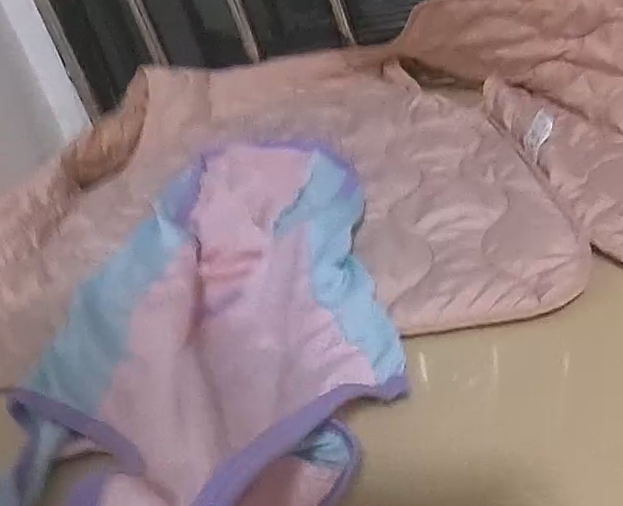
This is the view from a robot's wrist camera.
| the quilted pink jacket at (525, 198) camera distance | 0.410 m |
| the spot at (188, 22) depth | 0.815 m |
| the spot at (593, 466) depth from viewpoint | 0.224 m |
| more remote of the spot at (459, 65) and the spot at (546, 249) | the spot at (459, 65) |
